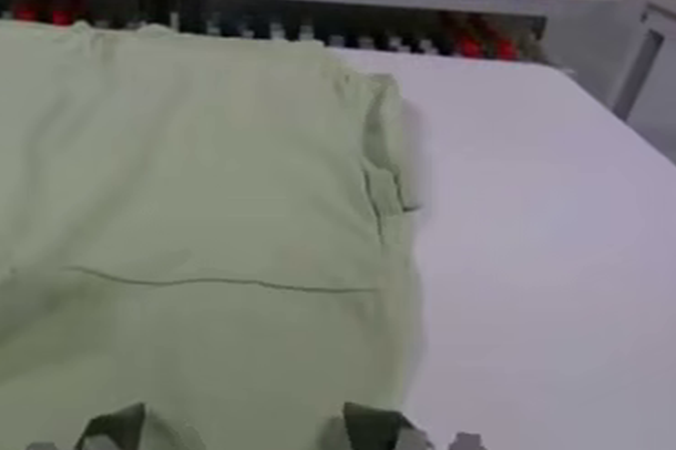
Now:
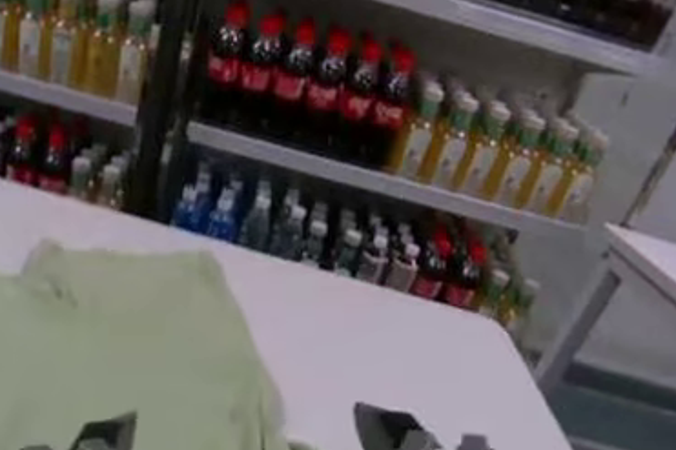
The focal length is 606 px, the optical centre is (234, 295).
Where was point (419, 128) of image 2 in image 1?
out of view
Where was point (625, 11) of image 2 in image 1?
out of view
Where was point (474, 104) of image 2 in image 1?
out of view
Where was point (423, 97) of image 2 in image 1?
out of view
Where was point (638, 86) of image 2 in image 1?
out of view
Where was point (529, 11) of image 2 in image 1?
out of view
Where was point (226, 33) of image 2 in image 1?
out of view
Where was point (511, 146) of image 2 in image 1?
out of view
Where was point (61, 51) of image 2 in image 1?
out of view
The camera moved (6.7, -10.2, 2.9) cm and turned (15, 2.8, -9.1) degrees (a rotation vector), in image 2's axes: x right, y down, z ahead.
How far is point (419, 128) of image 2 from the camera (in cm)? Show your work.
Match in image 1: out of view, so can't triangulate
Depth ≈ 124.1 cm
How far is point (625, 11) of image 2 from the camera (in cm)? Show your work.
Match in image 1: out of view, so can't triangulate
Depth ≈ 115.0 cm
